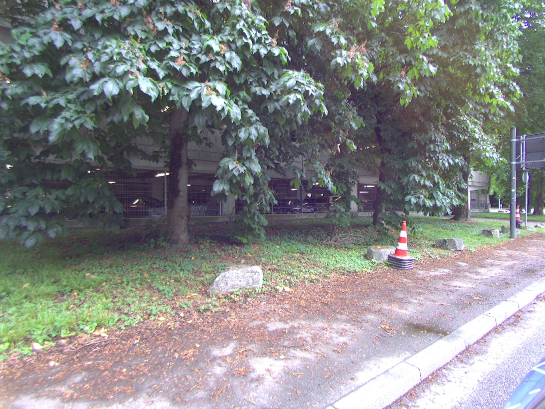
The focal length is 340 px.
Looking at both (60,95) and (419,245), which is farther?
(419,245)

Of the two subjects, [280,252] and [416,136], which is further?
[416,136]

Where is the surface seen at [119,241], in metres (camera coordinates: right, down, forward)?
(-3.24, 0.75, 7.16)

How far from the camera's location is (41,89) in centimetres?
370

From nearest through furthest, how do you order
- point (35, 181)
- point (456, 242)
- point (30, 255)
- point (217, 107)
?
point (217, 107)
point (35, 181)
point (30, 255)
point (456, 242)

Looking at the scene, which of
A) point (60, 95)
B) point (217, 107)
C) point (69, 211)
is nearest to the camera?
point (217, 107)

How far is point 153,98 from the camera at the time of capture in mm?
2845

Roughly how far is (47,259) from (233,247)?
337 cm

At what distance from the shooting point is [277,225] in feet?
40.7

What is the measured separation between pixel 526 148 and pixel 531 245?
432cm

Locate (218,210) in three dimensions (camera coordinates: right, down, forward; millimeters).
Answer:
(-2124, 227, 13214)

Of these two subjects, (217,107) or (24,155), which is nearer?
(217,107)

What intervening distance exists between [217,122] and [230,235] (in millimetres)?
4665

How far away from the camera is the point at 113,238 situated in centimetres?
689

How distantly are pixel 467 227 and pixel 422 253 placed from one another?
7.84 meters

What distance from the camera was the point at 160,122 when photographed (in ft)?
14.2

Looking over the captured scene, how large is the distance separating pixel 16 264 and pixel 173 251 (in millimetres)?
2416

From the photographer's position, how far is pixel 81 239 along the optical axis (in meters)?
7.41

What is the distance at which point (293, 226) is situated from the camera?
12.2 m

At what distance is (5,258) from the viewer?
5207 millimetres

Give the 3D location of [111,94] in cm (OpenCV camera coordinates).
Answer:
(-155, -102, 325)

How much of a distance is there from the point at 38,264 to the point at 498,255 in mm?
10252

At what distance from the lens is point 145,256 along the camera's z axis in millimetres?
6058
